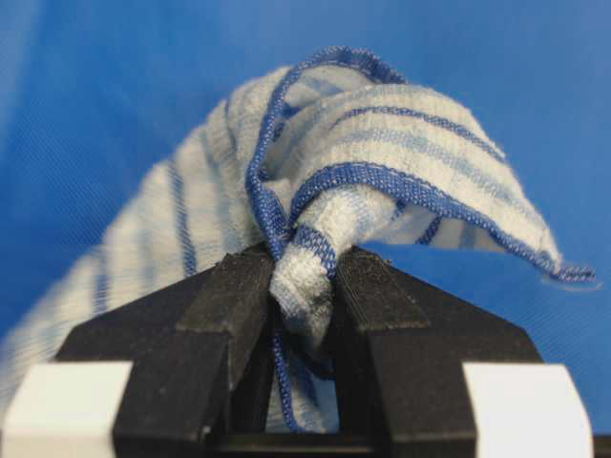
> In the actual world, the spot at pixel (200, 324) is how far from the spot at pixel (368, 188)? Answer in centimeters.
4.5 centimeters
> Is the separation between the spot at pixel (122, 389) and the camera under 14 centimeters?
yes
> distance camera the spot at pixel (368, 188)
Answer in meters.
0.121 meters
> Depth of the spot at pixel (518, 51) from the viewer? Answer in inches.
8.4 inches
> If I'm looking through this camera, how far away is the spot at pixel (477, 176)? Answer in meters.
0.126 meters
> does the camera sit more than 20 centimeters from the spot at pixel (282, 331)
no
